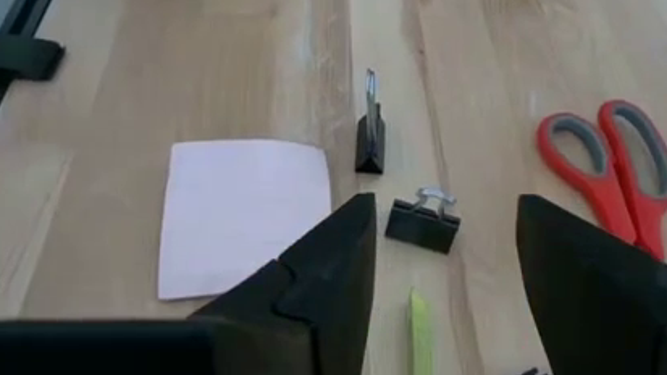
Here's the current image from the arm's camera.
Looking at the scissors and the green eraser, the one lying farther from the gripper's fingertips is the scissors.
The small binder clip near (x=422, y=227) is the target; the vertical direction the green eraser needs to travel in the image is up.
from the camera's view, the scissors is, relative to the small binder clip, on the right.
